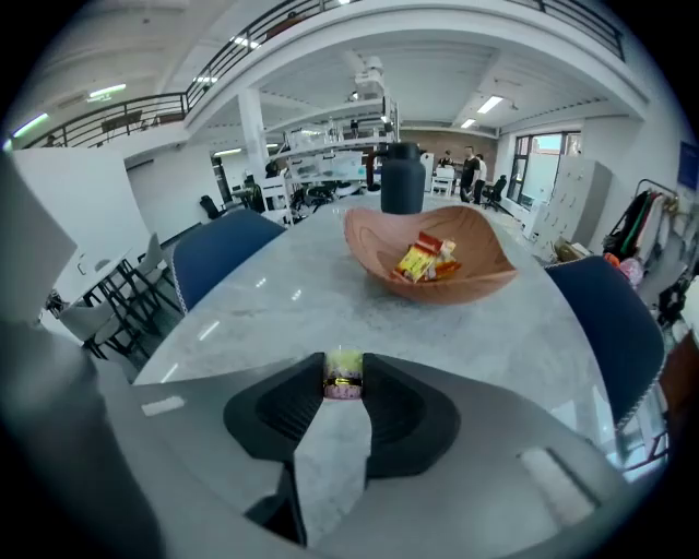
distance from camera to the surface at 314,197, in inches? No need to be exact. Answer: Close to 87 inches.
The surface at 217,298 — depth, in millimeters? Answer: About 259 millimeters from the camera.
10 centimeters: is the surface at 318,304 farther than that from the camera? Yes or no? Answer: Yes.
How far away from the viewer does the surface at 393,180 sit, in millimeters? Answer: Roughly 418 millimeters from the viewpoint.
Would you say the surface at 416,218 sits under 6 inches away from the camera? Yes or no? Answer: No.
